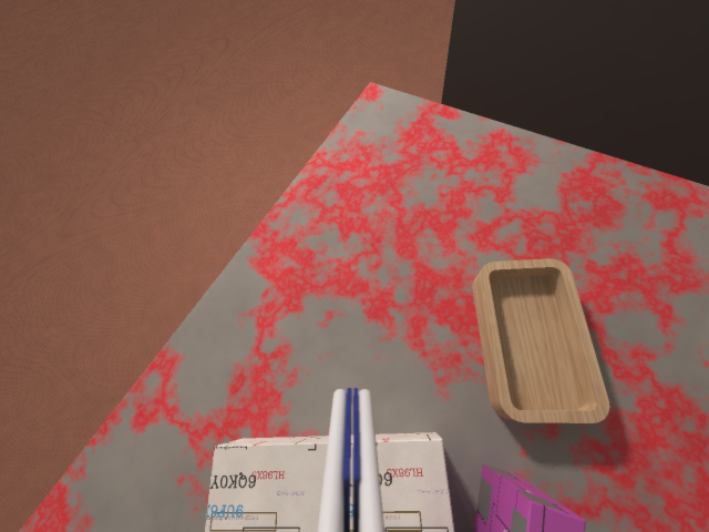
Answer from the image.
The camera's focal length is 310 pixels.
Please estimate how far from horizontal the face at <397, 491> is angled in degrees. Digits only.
0

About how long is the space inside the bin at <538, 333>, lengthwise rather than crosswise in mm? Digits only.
106

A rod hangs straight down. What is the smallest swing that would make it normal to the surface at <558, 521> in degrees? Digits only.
0

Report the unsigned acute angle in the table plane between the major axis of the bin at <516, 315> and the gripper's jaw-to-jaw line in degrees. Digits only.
89

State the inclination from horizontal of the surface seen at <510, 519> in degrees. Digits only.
90

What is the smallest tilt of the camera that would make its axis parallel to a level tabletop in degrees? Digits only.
66

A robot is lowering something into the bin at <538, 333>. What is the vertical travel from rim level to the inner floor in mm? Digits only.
20

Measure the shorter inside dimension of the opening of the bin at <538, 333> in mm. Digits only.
56

